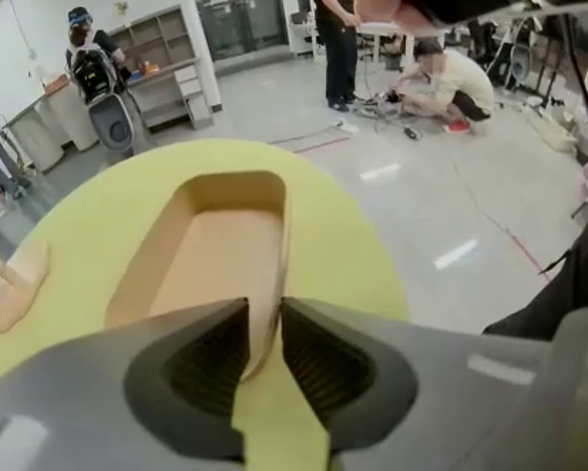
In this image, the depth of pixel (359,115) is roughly 172.3 cm.
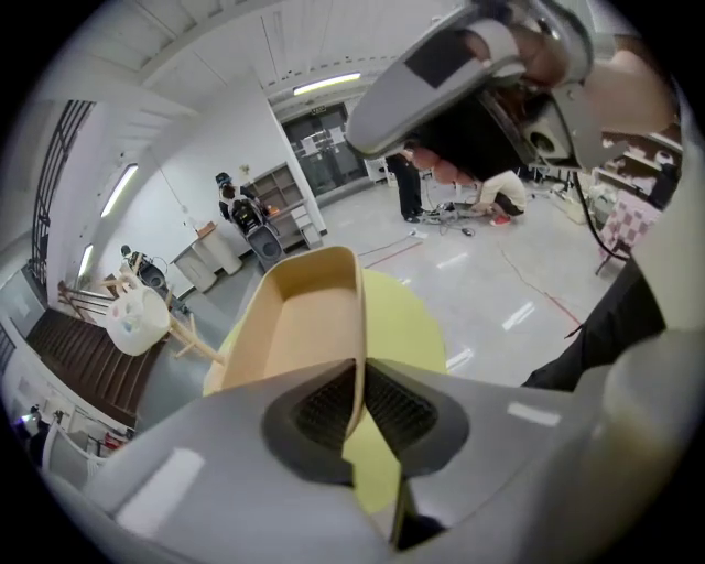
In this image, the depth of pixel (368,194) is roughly 367.9 cm.
